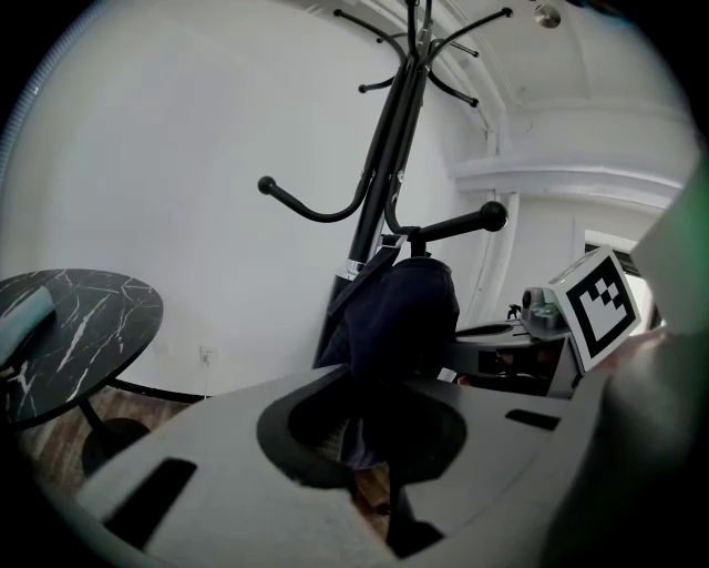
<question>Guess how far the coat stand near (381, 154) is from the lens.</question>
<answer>about 7 in</answer>
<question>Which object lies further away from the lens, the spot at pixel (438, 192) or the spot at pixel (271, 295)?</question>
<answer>the spot at pixel (438, 192)</answer>
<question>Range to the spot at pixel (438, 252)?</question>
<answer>about 55 in</answer>
